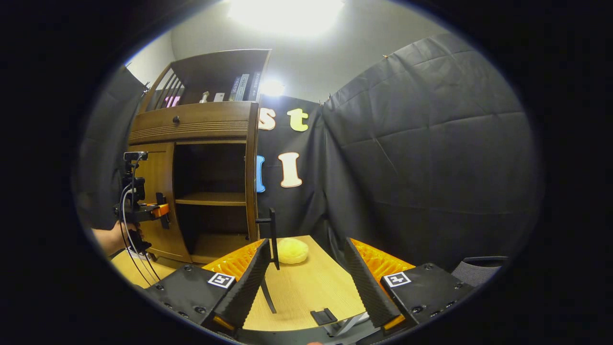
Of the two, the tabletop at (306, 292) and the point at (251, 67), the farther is the point at (251, 67).
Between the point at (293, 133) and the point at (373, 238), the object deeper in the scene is the point at (293, 133).
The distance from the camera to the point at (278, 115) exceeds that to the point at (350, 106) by 0.327 m.
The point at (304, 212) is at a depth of 1.387 m.
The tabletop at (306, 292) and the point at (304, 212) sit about 0.977 m from each other.
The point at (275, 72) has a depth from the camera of 1.217 m.
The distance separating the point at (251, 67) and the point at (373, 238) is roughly 1.292 m.
